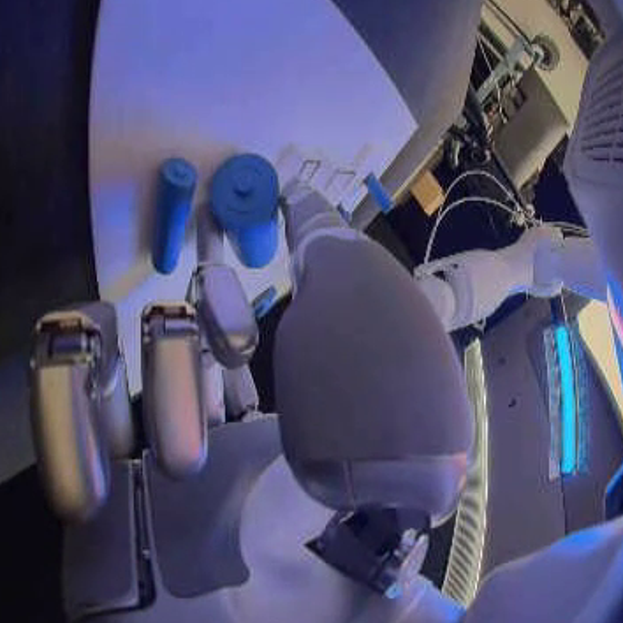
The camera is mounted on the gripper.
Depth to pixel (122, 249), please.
8.6cm
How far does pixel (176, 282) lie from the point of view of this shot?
14.8cm
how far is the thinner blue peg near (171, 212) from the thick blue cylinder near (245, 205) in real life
4.2cm
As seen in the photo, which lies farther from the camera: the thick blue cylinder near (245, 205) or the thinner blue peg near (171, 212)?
the thick blue cylinder
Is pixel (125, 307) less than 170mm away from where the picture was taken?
yes
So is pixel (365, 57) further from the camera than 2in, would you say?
yes
